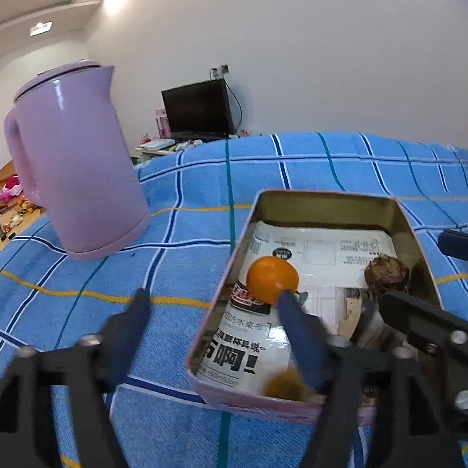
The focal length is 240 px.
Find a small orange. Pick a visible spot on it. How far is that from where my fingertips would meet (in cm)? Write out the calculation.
Where the fingertips would meet: at (212, 293), depth ≈ 13.1 cm
Small orange: at (269, 274), depth ≈ 16.3 cm
Ahead = object depth - fingertip depth = 16.3 - 13.1 = 3.2 cm
Right of the fingertips ≈ 4.0 cm
Down from the fingertips ≈ -0.4 cm
Distance = sqrt(ahead^2 + right^2 + down^2) = sqrt(3.2^2 + 4.0^2 + (-0.4)^2) = 5.1 cm
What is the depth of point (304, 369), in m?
0.069
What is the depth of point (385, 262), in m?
0.154
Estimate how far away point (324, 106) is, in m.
1.184
